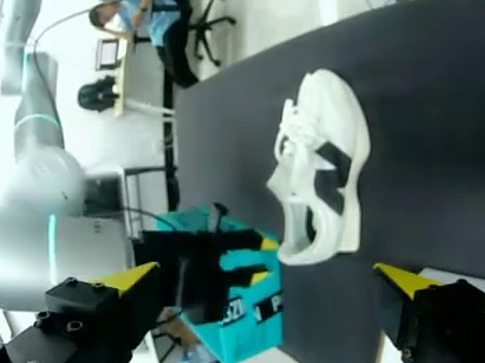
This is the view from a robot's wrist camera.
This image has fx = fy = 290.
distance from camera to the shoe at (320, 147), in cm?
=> 40.5 centimeters
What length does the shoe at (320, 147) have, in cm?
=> 28.2 centimeters
